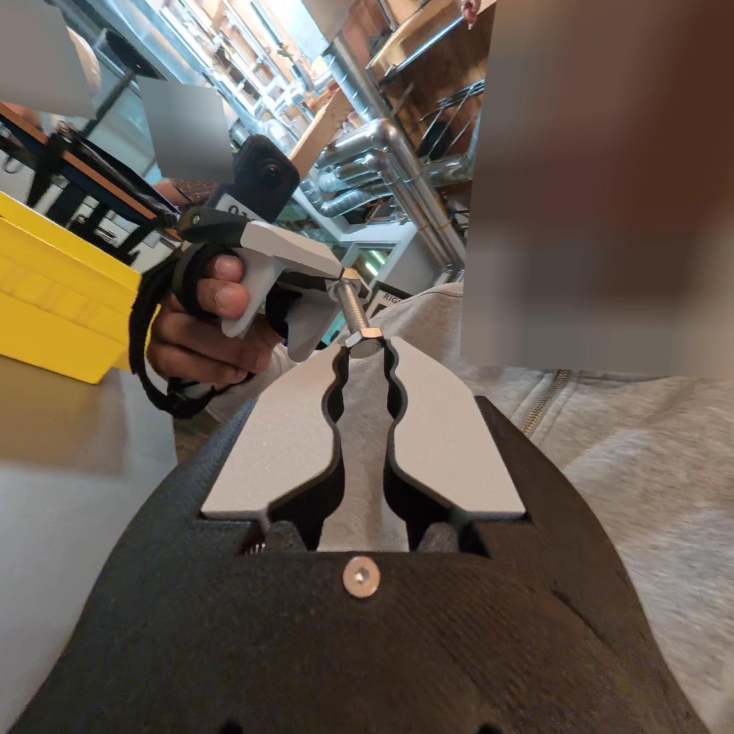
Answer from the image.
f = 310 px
What's the spatial distance between point (374, 117) and point (374, 307)?
Options: 1.182 metres | 2.284 metres | 4.414 metres
Answer:
2.284 metres
What's the spatial distance between point (106, 140) and point (553, 410)?
Options: 6.253 metres | 25.700 metres | 10.016 metres | 16.044 metres
Answer:
6.253 metres
What's the spatial distance between point (106, 502) and point (34, 684)?
Options: 0.057 metres | 0.100 metres
Answer:
0.100 metres
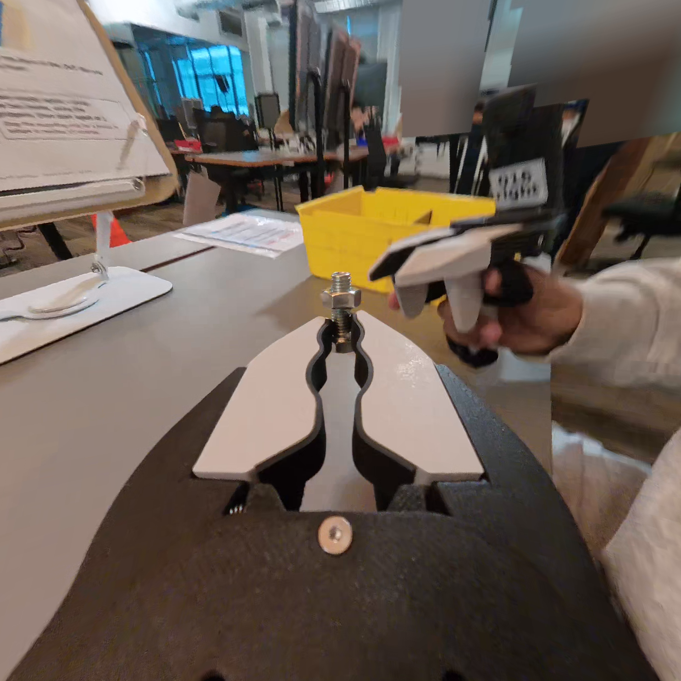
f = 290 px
What's the spatial distance between point (504, 289) and point (436, 506)?
Options: 0.085 metres | 0.159 metres | 0.045 metres
Answer:
0.159 metres
What's the spatial distance between point (404, 169) and point (270, 404)?
Options: 5.802 metres | 2.716 metres
Answer:
5.802 metres
What's the spatial distance between point (292, 294) and point (29, 126)?
Options: 0.029 metres | 0.298 metres | 0.137 metres | 0.063 metres
Answer:
0.298 metres
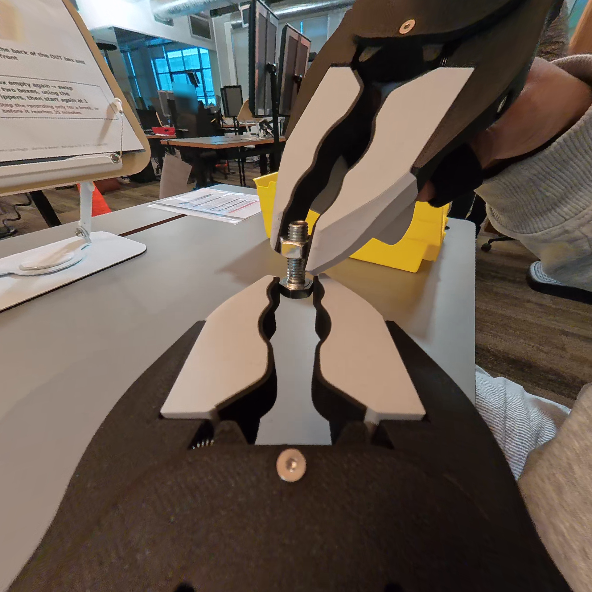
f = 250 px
What's the spatial distance between point (178, 537) and point (439, 240)?
Options: 0.365 metres | 0.201 metres
Answer:
0.365 metres
What's the spatial distance between point (232, 327) and point (507, 191)?
Options: 0.052 metres | 0.105 metres | 0.213 metres
Answer:
0.213 metres
What's the spatial distance between point (486, 247) and point (10, 203)?
Options: 49.922 metres | 5.249 metres | 23.562 metres | 11.121 metres
Answer:
5.249 metres
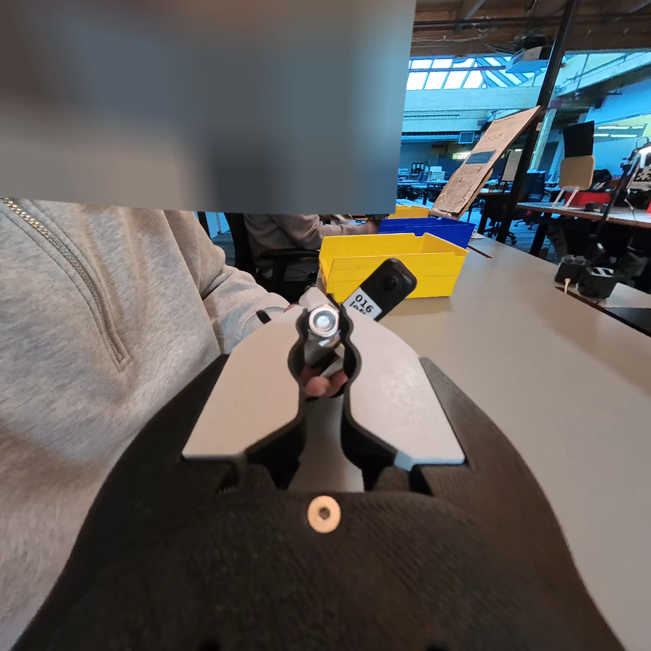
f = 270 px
What's the spatial distance between point (419, 481) and point (534, 218)?
Options: 3.377 metres | 1.116 metres | 1.941 metres | 5.876 metres
Answer:
3.377 metres
What's the spatial distance between point (634, 575) and point (205, 324)?
Options: 0.731 metres | 0.224 metres | 0.124 metres | 0.405 metres
Answer:
0.405 metres
What's the spatial distance between point (648, 181) and point (68, 379)?
Options: 3.864 metres | 2.173 metres
Answer:
3.864 metres
